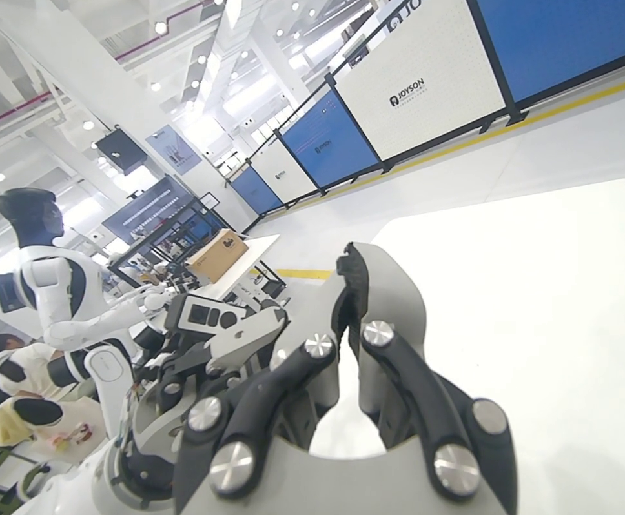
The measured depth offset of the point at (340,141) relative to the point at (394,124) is 2.0 feet.
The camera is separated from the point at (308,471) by 0.2 feet.
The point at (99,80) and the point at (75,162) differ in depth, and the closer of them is the point at (99,80).
